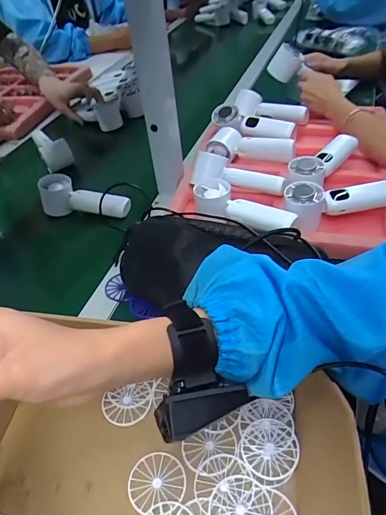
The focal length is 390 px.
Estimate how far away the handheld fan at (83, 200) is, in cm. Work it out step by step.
Opposite edges: (40, 197), (130, 199)
Real size ~ 15.2 cm
Size in pixels = sqrt((130 - 40)**2 + (199 - 197)**2) = 90 px
Distance = focal length * real size / size in pixels = 390 * 15.2 / 90 = 65.9 cm
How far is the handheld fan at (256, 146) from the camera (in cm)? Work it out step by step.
Opposite edges: (209, 139), (294, 156)
Real size ~ 15.3 cm
Size in pixels = sqrt((294 - 209)**2 + (156 - 139)**2) = 87 px
Distance = focal length * real size / size in pixels = 390 * 15.3 / 87 = 68.6 cm
